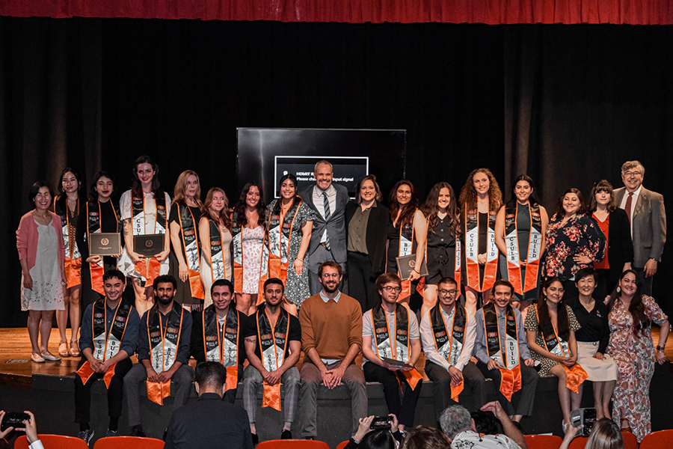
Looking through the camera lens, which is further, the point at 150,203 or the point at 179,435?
the point at 150,203

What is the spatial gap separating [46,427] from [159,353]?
0.97 meters

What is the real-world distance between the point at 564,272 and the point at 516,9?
2421mm

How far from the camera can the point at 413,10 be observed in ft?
19.7

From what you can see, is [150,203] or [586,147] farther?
[586,147]

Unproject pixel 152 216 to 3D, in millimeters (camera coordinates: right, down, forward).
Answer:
(-1362, -58, 5137)

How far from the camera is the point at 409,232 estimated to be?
5.11 metres

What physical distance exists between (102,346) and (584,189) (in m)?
4.79

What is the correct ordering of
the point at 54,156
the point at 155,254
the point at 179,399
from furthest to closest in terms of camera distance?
the point at 54,156
the point at 155,254
the point at 179,399

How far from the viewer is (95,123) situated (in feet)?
21.7

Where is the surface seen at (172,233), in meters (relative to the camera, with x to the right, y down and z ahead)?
(-1.20, 0.07, 5.10)

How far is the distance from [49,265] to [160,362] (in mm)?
1360

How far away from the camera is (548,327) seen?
4.56m

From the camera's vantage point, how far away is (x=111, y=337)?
442 cm

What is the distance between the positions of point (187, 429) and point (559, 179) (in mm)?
5014

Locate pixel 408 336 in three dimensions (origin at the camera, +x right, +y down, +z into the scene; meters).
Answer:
(0.47, 0.72, 4.49)

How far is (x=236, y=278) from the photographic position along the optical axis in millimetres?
5156

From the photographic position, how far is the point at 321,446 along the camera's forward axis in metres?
3.13

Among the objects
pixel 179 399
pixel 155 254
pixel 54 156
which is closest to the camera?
pixel 179 399

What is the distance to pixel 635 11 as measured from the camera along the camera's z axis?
607 cm

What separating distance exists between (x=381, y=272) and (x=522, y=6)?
2738mm

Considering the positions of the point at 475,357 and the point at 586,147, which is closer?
the point at 475,357

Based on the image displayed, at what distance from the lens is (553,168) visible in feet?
22.3
